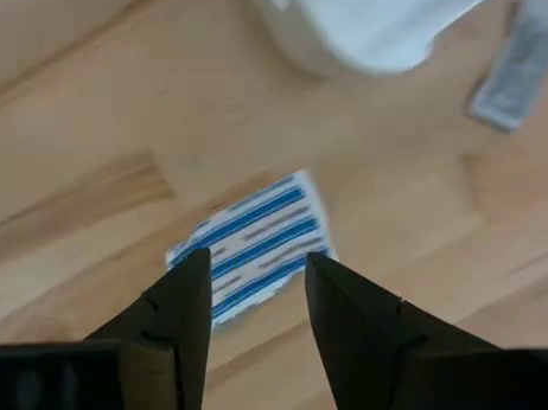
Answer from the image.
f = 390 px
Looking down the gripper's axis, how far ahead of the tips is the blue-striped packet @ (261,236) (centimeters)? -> 8.8
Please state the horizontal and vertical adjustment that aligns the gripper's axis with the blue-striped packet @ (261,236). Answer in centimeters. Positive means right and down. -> [0.7, 3.2]
